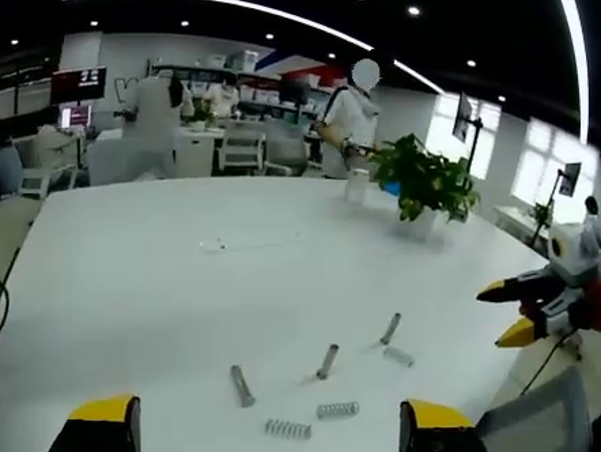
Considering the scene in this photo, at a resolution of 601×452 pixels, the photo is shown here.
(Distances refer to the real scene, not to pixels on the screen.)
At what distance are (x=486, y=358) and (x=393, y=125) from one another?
22.251 ft

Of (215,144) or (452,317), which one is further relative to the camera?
(215,144)

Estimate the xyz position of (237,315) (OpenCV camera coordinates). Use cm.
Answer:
(-10.0, 14.0, 43.3)

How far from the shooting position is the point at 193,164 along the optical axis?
2882 millimetres

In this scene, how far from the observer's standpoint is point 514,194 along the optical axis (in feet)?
14.149

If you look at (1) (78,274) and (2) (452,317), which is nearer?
(1) (78,274)

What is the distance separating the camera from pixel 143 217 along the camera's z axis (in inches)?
27.97

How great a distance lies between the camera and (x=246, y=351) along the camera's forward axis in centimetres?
36.6

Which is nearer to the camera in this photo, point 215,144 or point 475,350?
point 475,350

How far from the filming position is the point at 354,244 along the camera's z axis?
2.597ft

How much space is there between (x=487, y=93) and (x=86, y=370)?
661.6 cm

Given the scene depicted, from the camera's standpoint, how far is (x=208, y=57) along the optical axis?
4.927 meters

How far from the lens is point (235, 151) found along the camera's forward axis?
3.069m

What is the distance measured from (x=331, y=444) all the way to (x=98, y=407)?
0.285m

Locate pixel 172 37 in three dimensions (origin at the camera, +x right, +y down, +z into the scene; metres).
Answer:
(-2.381, -3.891, 4.444)

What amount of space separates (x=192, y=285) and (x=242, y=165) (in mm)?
2819

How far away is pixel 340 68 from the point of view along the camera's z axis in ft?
20.030

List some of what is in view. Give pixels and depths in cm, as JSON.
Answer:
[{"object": "pins", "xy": [328, 361], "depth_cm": 33.5}]
